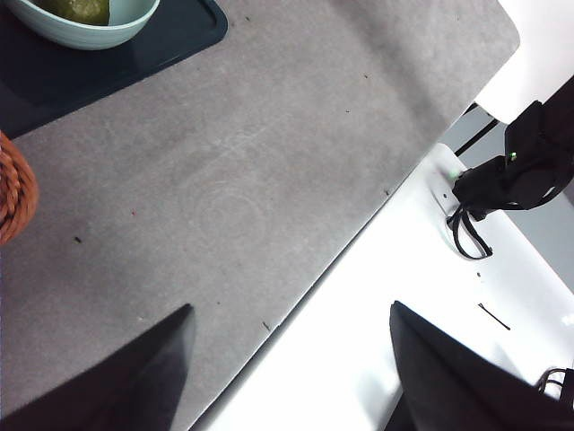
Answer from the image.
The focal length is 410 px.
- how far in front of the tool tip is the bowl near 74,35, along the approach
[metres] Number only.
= 0.230
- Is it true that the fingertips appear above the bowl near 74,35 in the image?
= no
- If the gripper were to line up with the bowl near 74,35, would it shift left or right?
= left
